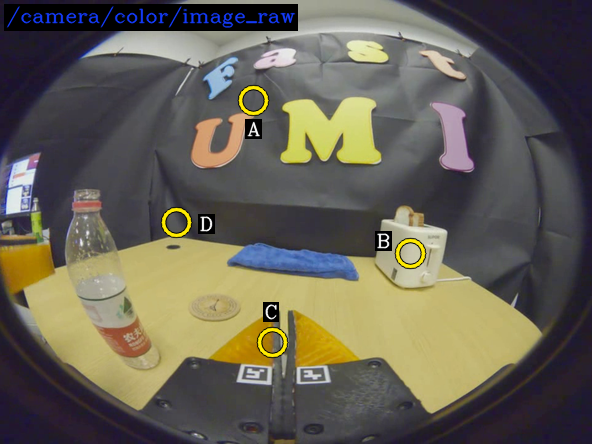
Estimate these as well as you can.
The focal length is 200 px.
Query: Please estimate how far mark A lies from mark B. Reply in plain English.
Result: In the real scene, mark A and mark B are separated by 90.8 centimetres, point to point.
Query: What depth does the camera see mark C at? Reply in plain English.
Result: From the lens, mark C is about 9.2 centimetres away.
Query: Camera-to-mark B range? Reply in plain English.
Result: Mark B lies at roughly 39.4 centimetres from the camera.
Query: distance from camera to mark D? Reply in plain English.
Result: The camera is separated from mark D by 83.9 centimetres.
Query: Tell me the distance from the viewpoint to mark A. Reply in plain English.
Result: The depth of mark A is 72.7 centimetres.
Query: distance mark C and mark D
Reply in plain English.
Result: Between mark C and mark D, the distance is 94.7 centimetres.
